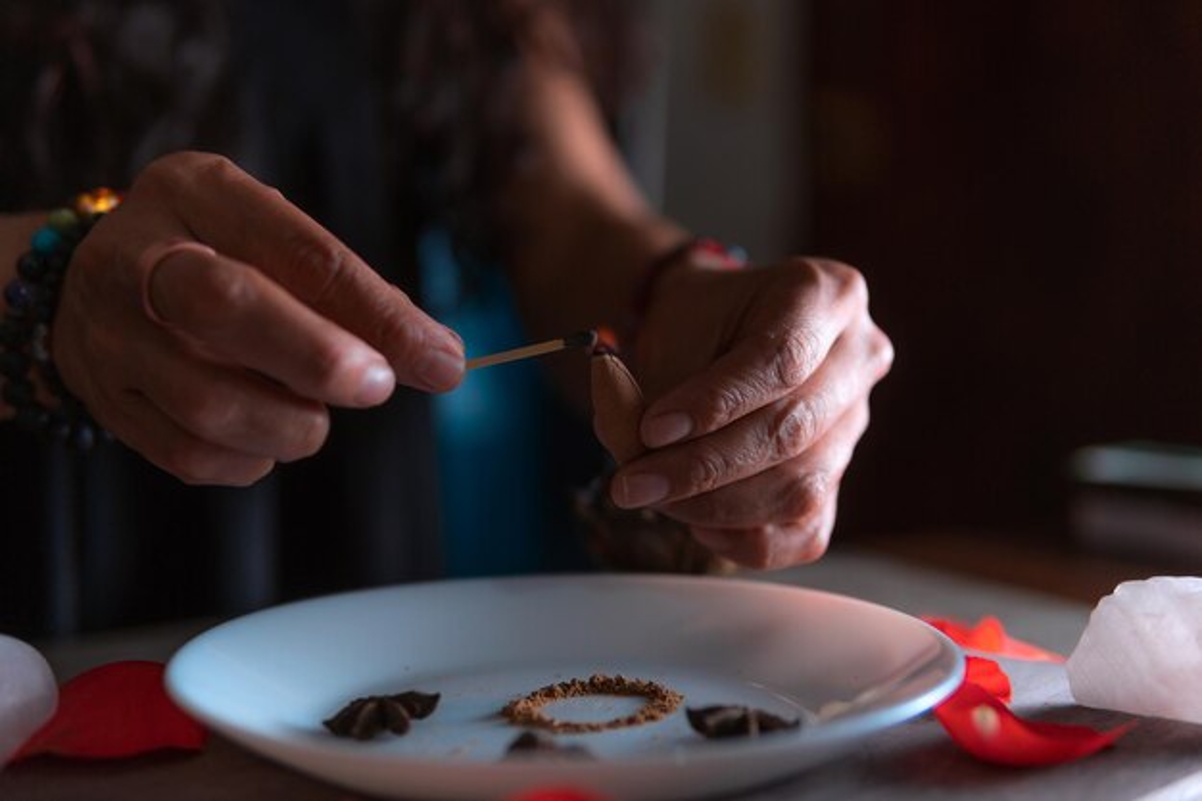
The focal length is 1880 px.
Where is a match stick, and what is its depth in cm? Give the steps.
Pixel: (534, 350)
Endpoints: (467, 365), (596, 337)
Apparent size = sqrt((596 - 467)^2 + (365 - 337)^2) = 132 px
Physical size: about 3.7 cm
Depth = focal length * physical size / apparent size = 1880 * 3.7 / 132 = 52.7 cm
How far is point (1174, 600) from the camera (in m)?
0.498
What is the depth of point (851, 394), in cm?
58.0
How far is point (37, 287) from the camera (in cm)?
53.4
